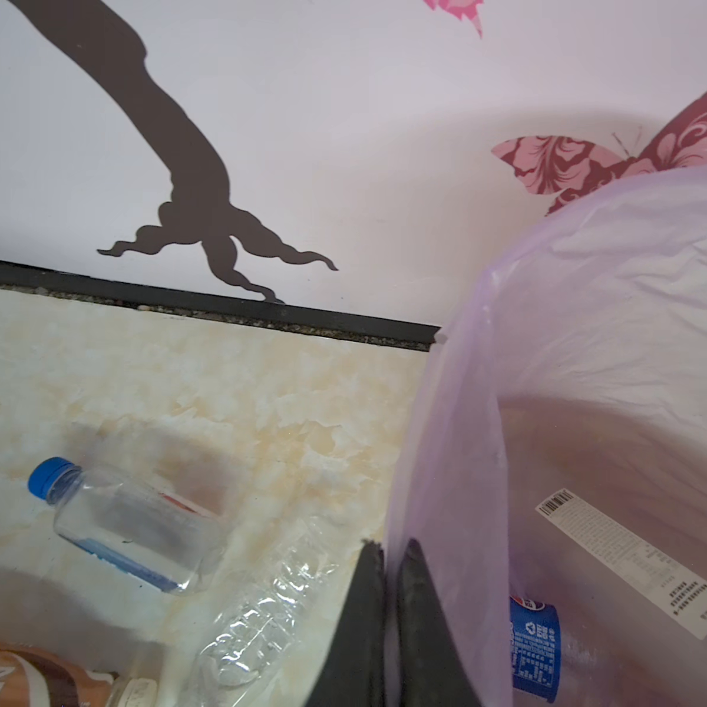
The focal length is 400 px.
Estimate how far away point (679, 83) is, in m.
0.24
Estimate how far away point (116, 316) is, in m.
0.42
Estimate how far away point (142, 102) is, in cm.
28.0
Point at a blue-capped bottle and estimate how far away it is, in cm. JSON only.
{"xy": [125, 521], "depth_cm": 31.3}
